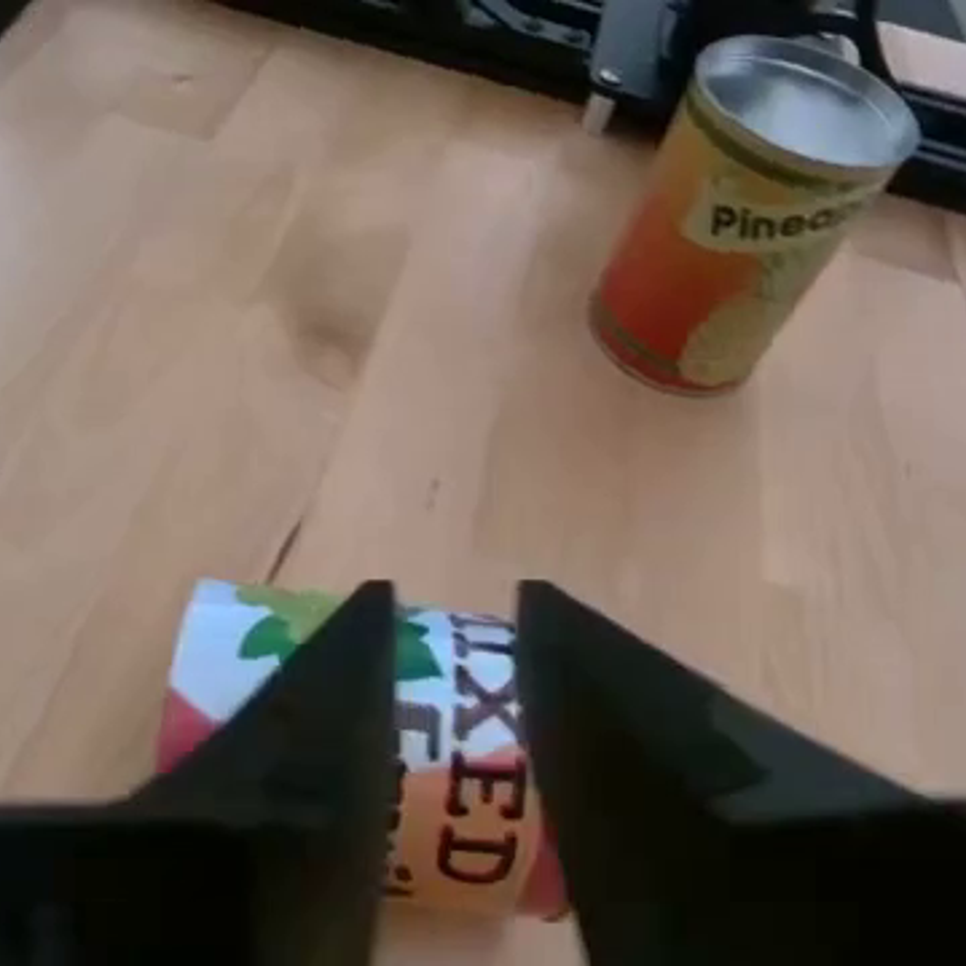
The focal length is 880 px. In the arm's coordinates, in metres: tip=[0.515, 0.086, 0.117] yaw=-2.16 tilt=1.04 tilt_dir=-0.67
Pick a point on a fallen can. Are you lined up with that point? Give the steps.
Fallen can: pixel (476, 763)
Where the gripper would land if lowered vertically: (361, 885)
Gap right in the image ≈ 0.014 m
Gap up in the image ≈ 0.006 m
Image right, in the arm's axes = (cos(yaw), sin(yaw)) = (cos(-2.16), sin(-2.16)) = (-0.556, -0.831)
Image up, in the arm's axes = (-sin(yaw), cos(yaw)) = (0.831, -0.556)
Move = gap right * image right + gap up * image up = 0.014 * (-0.556, -0.831) + 0.006 * (0.831, -0.556) = (-0.003, -0.015) m
Goal = tip + move = (0.515, 0.086) + (-0.003, -0.015) = (0.512, 0.071) m
Distance to move = sqrt((-0.003)^2 + (-0.015)^2) = 0.015 m
Lined up (within 0.02 m)? 0.015 < 0.02, so yes
